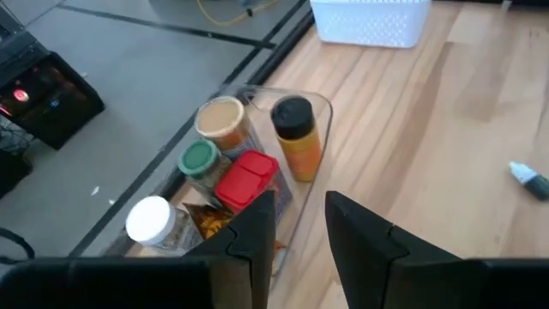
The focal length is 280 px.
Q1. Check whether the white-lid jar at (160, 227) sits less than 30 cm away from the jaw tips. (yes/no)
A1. Yes.

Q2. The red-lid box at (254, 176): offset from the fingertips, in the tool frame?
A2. 3.4 cm left, 6.2 cm down and 16.9 cm forward.

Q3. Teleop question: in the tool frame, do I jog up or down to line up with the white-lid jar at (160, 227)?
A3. Down.

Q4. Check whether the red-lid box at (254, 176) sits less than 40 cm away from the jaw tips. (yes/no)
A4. Yes.

